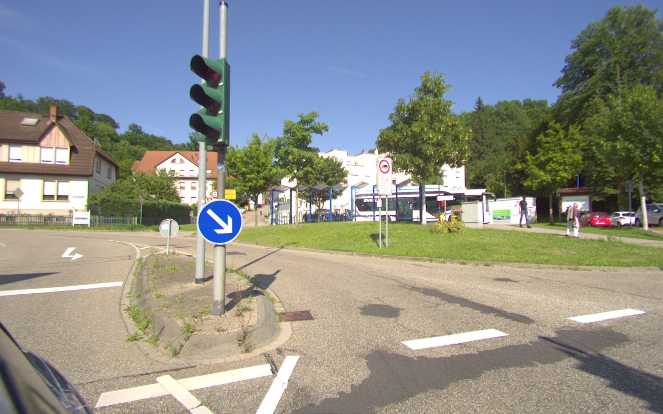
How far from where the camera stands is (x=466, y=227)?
19.4m

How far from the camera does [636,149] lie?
1867 cm

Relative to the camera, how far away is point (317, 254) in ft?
47.5

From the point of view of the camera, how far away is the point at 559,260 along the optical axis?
1058 centimetres

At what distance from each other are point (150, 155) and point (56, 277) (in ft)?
242

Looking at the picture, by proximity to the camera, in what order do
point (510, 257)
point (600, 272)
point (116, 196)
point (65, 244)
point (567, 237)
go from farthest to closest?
point (116, 196) → point (65, 244) → point (567, 237) → point (510, 257) → point (600, 272)

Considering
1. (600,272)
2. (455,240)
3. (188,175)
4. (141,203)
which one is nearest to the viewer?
(600,272)

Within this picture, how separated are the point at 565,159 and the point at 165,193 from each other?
54.2 metres

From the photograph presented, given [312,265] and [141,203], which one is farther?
[141,203]

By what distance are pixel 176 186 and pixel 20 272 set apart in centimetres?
6460

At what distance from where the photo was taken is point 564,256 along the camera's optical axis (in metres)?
11.1

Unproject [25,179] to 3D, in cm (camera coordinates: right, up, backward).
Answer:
(-2749, 238, -3151)

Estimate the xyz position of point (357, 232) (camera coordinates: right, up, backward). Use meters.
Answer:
(1.69, -1.40, -18.44)

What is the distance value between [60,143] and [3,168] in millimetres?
4760

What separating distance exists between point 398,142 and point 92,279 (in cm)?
1494

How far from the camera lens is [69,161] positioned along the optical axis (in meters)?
32.8

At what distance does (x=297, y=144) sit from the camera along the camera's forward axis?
2244 cm

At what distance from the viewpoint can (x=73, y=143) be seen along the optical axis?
111ft

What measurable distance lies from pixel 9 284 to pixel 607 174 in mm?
45781

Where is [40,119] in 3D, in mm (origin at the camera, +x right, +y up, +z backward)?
(-29858, 8732, -35998)

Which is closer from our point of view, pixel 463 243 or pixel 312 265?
pixel 312 265

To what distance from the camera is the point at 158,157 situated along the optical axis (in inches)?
2913

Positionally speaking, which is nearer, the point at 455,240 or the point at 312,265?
the point at 312,265
